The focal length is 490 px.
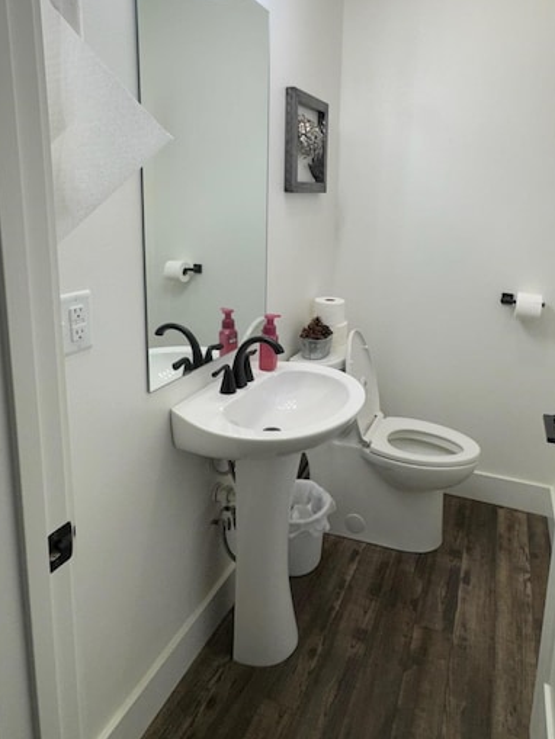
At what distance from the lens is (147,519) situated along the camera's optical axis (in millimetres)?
1426

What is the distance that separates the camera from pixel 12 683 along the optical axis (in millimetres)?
714

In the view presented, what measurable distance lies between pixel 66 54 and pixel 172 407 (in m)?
0.91

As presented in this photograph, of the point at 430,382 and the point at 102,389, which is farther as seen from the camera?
the point at 430,382

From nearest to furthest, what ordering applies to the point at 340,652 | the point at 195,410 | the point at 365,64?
the point at 195,410, the point at 340,652, the point at 365,64

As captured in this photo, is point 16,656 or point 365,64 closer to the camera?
point 16,656

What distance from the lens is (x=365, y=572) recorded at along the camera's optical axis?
6.74ft

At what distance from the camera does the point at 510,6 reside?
1728 mm

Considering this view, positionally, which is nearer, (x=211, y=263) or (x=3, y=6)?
(x=3, y=6)

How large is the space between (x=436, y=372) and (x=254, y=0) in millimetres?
1770

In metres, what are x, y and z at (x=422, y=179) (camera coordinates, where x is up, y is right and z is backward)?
(0.90, 0.68, -2.12)

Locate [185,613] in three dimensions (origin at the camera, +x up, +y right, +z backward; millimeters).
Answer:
(-719, -264, -1681)

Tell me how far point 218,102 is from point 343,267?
1183mm

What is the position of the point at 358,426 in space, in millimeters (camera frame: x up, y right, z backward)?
(-218, 352, -2094)

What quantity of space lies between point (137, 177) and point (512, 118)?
166 cm

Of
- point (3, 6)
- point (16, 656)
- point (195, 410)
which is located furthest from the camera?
point (195, 410)

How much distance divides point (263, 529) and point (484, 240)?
5.04 ft

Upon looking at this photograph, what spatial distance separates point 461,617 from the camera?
184 centimetres

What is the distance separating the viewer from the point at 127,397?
4.12ft

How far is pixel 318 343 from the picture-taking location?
2.08 m

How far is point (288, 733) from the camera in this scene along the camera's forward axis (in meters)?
1.52

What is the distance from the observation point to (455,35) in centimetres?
186

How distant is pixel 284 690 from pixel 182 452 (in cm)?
77
